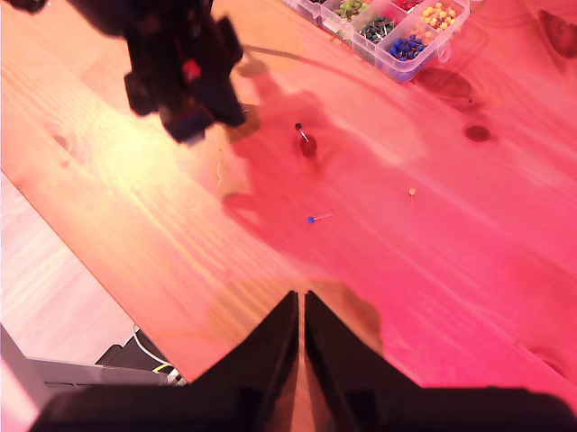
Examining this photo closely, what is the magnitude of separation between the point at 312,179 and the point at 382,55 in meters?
0.090

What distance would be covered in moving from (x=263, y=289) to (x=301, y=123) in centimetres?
11.1

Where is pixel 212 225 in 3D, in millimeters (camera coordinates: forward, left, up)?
(256, 51, -4)

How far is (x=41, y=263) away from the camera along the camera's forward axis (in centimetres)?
116.8

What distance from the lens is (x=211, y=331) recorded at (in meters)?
0.234

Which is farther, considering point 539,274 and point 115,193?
point 115,193

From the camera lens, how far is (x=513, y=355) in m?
0.206

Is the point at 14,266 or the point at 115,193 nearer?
the point at 115,193

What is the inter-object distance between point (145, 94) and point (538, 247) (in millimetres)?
217

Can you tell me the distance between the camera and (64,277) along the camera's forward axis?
1.140 m

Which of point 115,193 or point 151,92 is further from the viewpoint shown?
point 115,193

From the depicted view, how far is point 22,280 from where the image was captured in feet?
3.815

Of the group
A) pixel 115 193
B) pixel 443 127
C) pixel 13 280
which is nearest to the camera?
pixel 443 127

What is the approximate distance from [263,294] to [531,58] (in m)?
0.220

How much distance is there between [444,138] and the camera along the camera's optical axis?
24.9 centimetres

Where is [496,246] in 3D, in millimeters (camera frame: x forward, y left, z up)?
(224, -110, -15)

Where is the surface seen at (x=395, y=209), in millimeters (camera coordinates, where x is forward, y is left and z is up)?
(240, -59, 5)

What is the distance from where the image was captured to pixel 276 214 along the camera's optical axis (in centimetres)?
25.1

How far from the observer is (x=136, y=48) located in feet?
0.607

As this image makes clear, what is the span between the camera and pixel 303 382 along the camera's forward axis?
21.8 cm

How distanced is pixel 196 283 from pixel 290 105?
132mm

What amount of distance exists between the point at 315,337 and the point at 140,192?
20.9 centimetres

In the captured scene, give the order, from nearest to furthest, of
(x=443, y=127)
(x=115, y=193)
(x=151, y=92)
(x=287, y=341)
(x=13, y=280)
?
(x=287, y=341), (x=151, y=92), (x=443, y=127), (x=115, y=193), (x=13, y=280)
